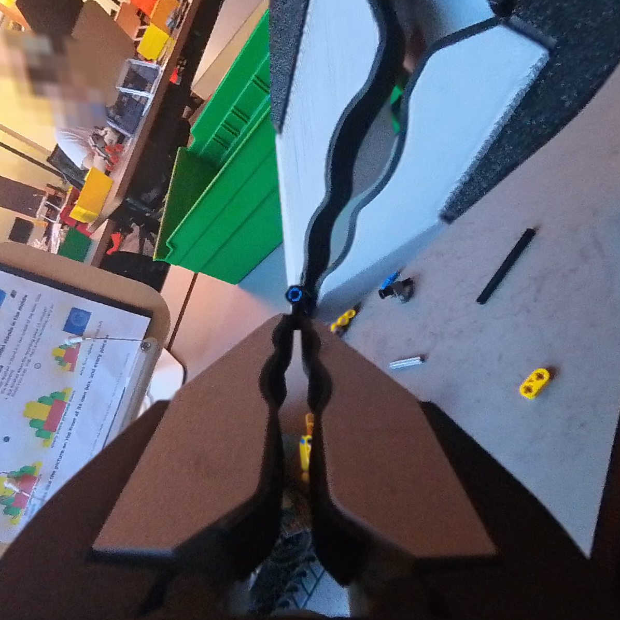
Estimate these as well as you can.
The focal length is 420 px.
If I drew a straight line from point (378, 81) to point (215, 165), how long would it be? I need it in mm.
537

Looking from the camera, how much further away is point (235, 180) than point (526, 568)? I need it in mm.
345

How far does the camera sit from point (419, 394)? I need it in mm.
251

